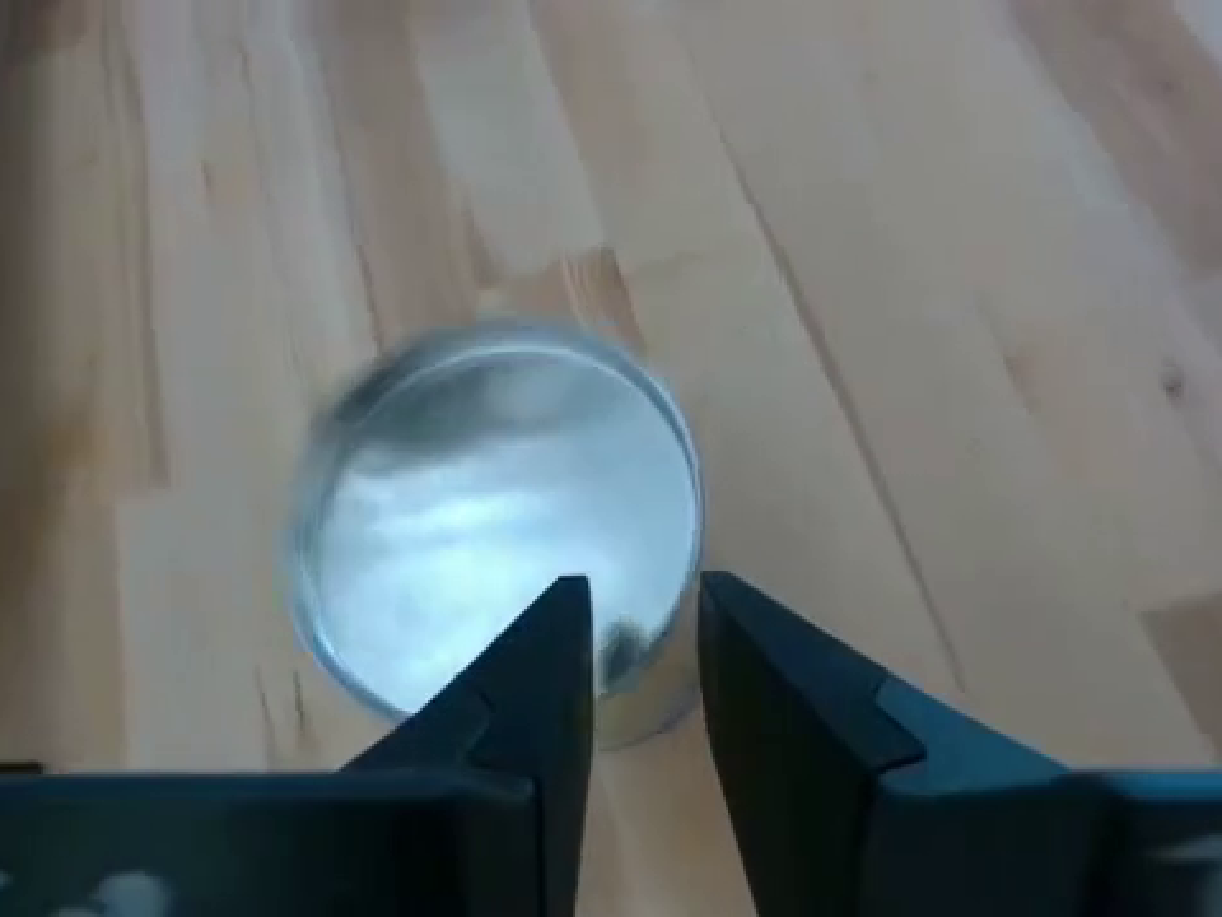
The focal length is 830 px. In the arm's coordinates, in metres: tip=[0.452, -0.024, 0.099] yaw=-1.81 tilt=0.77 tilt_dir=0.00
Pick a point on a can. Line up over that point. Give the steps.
Can: pixel (497, 472)
Spot straight below the gripper: (649, 621)
Offset right in the picture: about -0.023 m
Offset up in the picture: about 0.025 m
Picture right, in the arm's axes = (cos(yaw), sin(yaw)) = (cos(-1.81), sin(-1.81)) = (-0.237, -0.972)
Picture up, in the arm's axes = (-sin(yaw), cos(yaw)) = (0.972, -0.237)
Move = offset right * picture right + offset up * picture up = -0.023 * (-0.237, -0.972) + 0.025 * (0.972, -0.237) = (0.030, 0.016) m
Target = tip + move = (0.452, -0.024) + (0.030, 0.016) = (0.482, -0.008) m
Distance to move = sqrt(0.030^2 + 0.016^2) = 0.034 m
Lined up before the move (within 0.02 m)? 0.034 >= 0.02, so no
